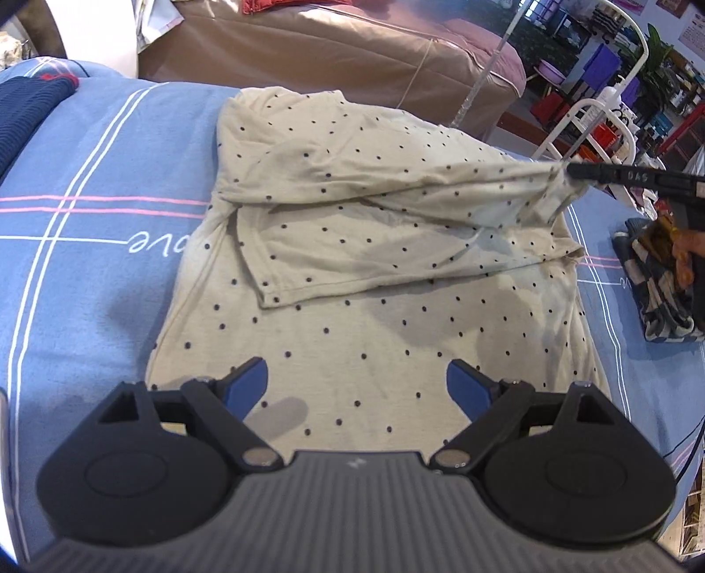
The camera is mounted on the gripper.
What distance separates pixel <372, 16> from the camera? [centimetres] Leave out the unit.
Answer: 73.2
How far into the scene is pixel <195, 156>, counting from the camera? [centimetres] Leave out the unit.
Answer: 25.7
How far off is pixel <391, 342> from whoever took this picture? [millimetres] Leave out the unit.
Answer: 238
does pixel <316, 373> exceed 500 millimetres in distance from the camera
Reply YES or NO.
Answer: NO
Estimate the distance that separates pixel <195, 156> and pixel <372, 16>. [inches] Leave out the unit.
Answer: 33.9
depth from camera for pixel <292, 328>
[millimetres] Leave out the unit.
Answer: 220
